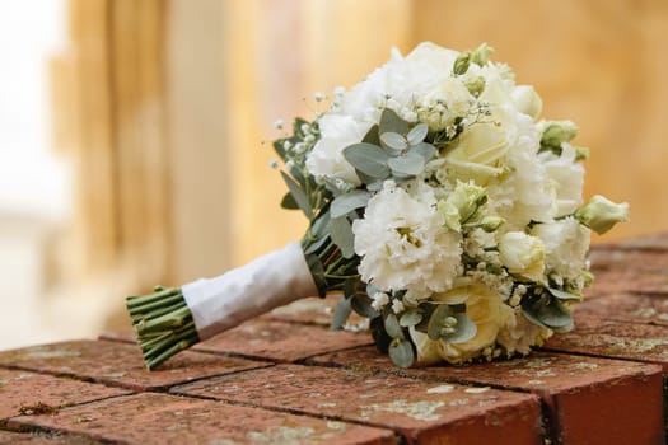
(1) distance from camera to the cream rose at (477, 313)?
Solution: Along the camera's viewing axis, the cream rose at (477, 313) is 127 centimetres out.
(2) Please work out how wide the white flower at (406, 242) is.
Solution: The white flower at (406, 242) measures 8 centimetres across.
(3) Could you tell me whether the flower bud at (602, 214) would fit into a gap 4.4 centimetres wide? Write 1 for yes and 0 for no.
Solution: 1
